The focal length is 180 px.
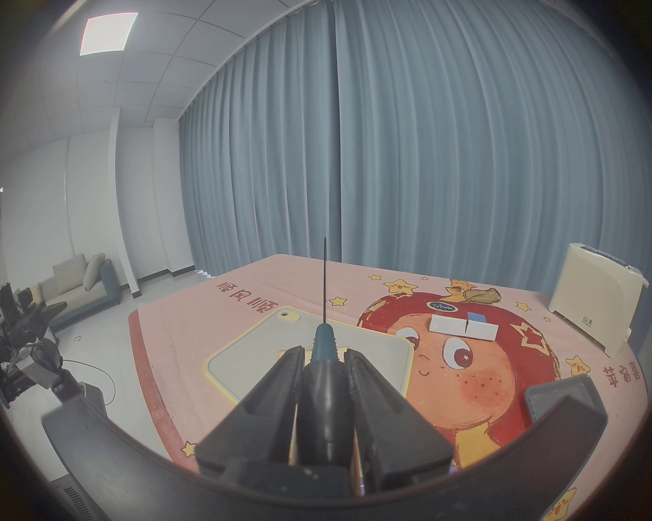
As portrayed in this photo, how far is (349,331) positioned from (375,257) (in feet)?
2.593

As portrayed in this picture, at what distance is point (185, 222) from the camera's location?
8.030 ft

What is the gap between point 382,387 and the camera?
0.185ft

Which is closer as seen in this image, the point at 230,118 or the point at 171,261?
the point at 230,118

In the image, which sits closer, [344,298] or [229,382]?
[229,382]

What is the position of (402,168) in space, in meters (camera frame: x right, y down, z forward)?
(0.419, -0.500, 0.847)

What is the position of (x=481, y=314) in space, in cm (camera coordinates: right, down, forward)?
(30.7, 10.8, 26.9)

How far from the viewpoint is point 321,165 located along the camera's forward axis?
3.347 ft

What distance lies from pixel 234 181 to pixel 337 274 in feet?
5.243

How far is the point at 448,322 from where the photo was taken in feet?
0.794

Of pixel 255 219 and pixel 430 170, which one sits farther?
pixel 255 219

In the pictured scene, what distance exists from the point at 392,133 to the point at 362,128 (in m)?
0.174

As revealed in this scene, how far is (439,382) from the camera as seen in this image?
165mm

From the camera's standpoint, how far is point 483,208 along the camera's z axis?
0.654 meters

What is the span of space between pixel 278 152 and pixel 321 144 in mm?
426

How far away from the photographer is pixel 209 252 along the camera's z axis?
220.8cm

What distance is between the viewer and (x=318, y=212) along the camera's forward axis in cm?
113.7
